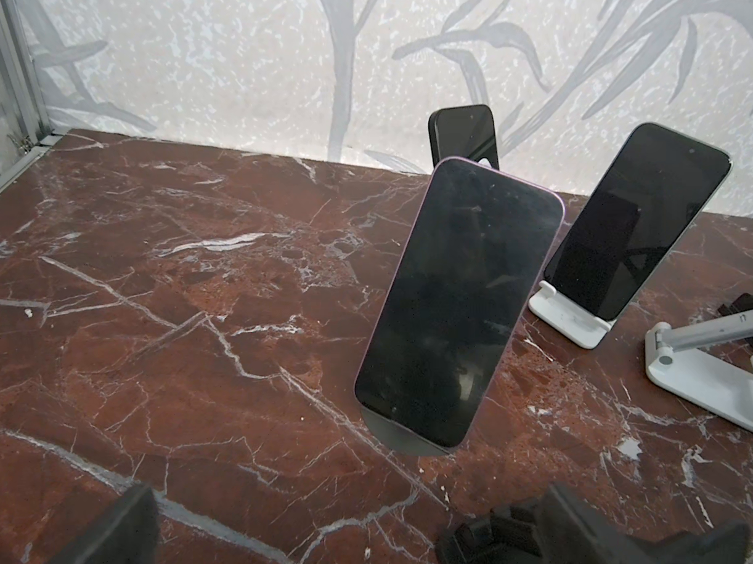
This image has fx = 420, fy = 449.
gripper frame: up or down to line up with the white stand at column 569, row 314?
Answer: down
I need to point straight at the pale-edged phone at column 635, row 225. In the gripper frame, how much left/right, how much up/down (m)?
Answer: right 0.237; down 0.034
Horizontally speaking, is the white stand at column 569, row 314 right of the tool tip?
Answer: Yes.
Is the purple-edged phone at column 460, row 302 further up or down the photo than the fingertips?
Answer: Up.
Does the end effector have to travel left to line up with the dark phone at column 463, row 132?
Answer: No.
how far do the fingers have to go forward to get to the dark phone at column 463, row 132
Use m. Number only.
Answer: 0.263
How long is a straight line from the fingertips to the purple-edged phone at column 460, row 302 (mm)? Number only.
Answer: 151
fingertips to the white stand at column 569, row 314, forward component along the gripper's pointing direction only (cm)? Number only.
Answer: 26.5
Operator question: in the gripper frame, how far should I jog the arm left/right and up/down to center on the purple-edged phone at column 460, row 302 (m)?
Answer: right 0.062; down 0.029
